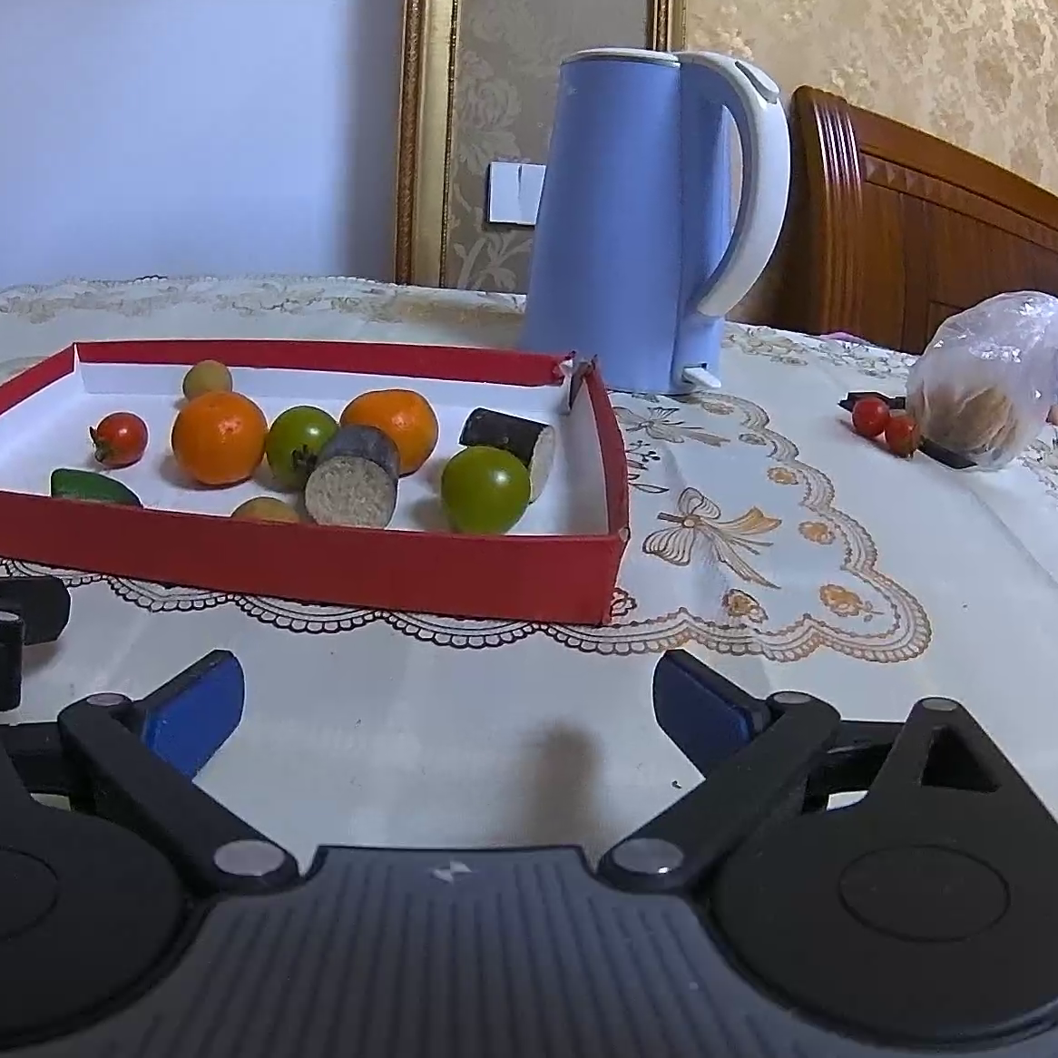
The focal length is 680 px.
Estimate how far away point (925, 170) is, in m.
0.881
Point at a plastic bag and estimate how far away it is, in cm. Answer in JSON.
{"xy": [984, 384], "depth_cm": 32.4}
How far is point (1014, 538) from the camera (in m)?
0.280
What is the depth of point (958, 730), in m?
0.070
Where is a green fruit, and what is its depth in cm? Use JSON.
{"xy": [484, 483], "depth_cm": 25.1}
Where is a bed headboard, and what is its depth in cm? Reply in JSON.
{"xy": [903, 229], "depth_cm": 89.9}
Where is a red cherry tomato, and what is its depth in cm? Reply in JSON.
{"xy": [122, 437], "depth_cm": 29.3}
